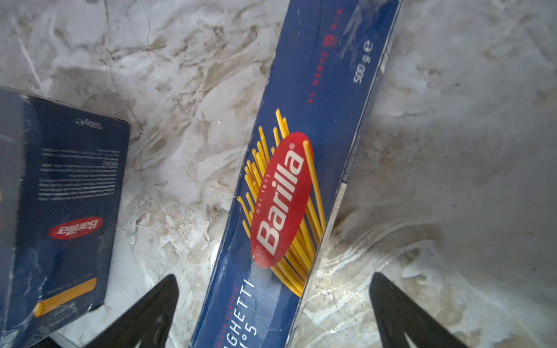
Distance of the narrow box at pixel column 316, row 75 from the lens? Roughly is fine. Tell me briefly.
Its depth is about 118mm.

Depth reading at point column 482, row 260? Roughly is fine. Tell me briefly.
It's 126mm away.

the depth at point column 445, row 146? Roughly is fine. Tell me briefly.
Point column 445, row 146 sits about 132mm away.

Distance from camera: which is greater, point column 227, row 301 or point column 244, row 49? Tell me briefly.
Point column 244, row 49 sits farther back.

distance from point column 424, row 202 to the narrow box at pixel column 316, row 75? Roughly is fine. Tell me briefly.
I'd say 109mm.

